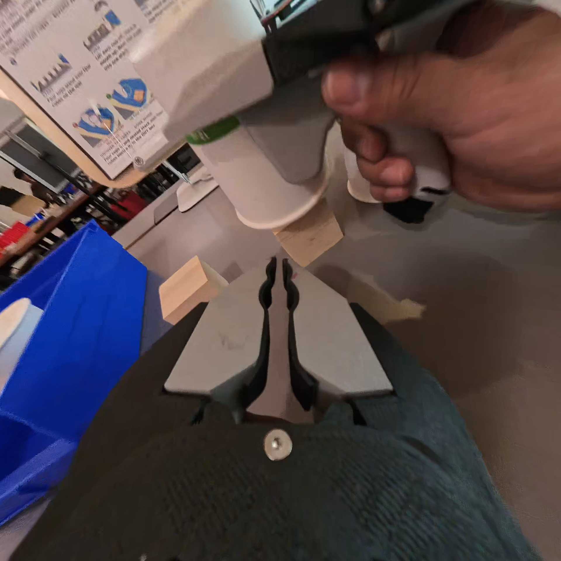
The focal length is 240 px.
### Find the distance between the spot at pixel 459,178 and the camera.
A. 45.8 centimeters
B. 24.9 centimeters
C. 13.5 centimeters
C.

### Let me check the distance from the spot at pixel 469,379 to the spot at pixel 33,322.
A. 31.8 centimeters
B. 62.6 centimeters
A.

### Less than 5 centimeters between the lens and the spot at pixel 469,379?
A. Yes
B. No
B.

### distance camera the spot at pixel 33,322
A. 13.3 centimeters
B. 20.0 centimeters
B.

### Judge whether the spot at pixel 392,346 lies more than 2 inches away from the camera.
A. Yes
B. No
A.

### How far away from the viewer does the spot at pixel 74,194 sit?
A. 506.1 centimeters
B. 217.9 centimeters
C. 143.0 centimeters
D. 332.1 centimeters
B.

